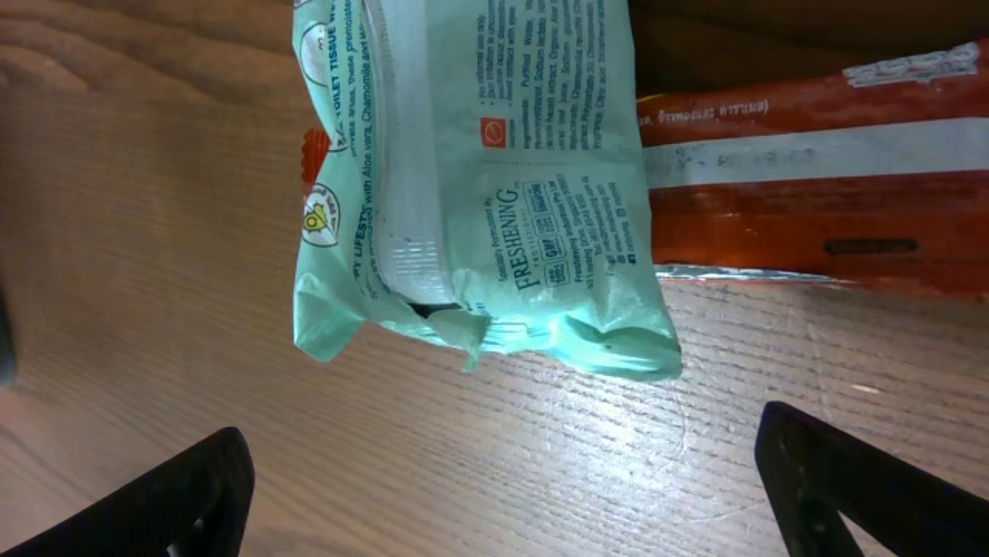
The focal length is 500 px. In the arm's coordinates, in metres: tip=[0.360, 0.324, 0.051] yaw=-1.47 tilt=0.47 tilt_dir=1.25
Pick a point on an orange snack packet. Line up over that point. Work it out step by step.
Orange snack packet: pixel (819, 175)
Spot straight below the gripper: (576, 351)
Offset right in the picture: about 0.052 m
Offset up in the picture: about 0.053 m
Picture right, in the arm's axes = (cos(yaw), sin(yaw)) = (cos(-1.47), sin(-1.47)) = (0.101, -0.995)
Picture up, in the arm's axes = (-sin(yaw), cos(yaw)) = (0.995, 0.101)
Move = offset right * picture right + offset up * picture up = 0.052 * (0.101, -0.995) + 0.053 * (0.995, 0.101) = (0.058, -0.046) m
New position = tip + move = (0.360, 0.324) + (0.058, -0.046) = (0.418, 0.278) m
Distance to move = sqrt(0.058^2 + (-0.046)^2) = 0.074 m
Lined up before the move (within 0.02 m)? 0.074 >= 0.02, so no
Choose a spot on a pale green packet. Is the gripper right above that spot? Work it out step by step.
Pale green packet: pixel (475, 248)
Spot straight below the gripper: (576, 351)
Offset right in the picture: about -0.002 m
Offset up in the picture: about 0.040 m
Picture right, in the arm's axes = (cos(yaw), sin(yaw)) = (cos(-1.47), sin(-1.47)) = (0.101, -0.995)
Picture up, in the arm's axes = (-sin(yaw), cos(yaw)) = (0.995, 0.101)
Move = offset right * picture right + offset up * picture up = -0.002 * (0.101, -0.995) + 0.040 * (0.995, 0.101) = (0.040, 0.006) m
New position = tip + move = (0.360, 0.324) + (0.040, 0.006) = (0.400, 0.330) m
Distance to move = sqrt(0.040^2 + 0.006^2) = 0.040 m
Lined up (within 0.02 m)? 0.040 >= 0.02, so no
